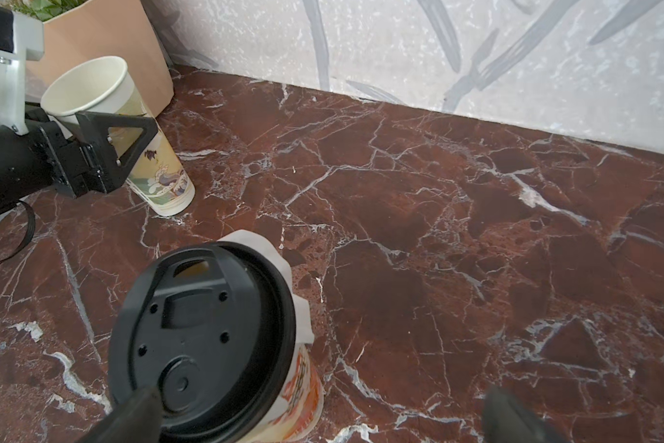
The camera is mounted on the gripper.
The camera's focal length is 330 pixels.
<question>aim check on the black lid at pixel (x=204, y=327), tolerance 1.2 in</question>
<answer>No.</answer>
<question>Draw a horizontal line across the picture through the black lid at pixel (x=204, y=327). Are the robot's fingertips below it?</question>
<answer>Yes.</answer>
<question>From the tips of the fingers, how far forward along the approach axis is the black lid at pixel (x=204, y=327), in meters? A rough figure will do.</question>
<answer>0.04</answer>
